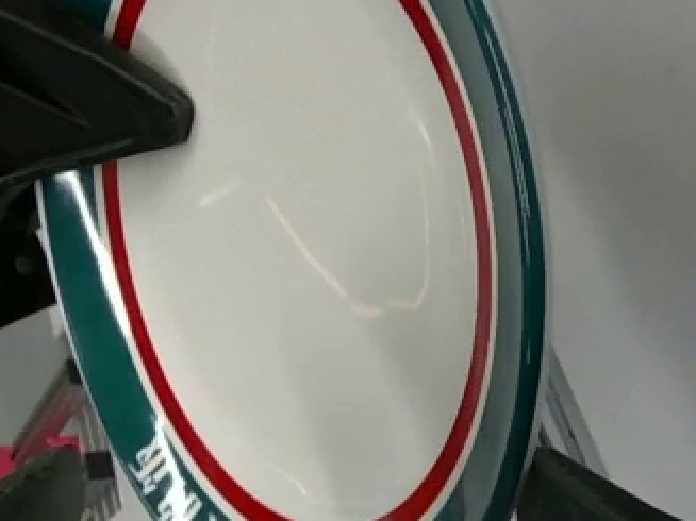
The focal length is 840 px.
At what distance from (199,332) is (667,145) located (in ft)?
0.746

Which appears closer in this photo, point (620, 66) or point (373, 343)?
point (373, 343)

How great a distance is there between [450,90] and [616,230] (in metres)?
0.250

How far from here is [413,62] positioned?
161mm

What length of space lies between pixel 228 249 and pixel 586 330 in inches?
8.72

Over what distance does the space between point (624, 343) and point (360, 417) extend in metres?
0.224

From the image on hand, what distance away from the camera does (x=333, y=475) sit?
19.2cm

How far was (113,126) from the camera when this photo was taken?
225mm

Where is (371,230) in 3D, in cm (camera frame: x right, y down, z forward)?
(0.5, -0.6, 18.2)

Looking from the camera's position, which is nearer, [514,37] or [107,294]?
[107,294]

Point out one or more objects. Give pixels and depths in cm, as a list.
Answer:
- plate (316, 224): 19.7 cm

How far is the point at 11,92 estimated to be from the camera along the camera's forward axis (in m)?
0.234

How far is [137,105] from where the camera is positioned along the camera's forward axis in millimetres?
218

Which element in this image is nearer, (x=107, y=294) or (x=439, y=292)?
(x=439, y=292)

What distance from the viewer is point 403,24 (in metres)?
0.161

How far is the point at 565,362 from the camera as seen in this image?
1.311 feet

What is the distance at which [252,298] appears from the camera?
218 millimetres

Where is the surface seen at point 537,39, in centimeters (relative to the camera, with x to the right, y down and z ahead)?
(9.1, -10.7, 42.2)
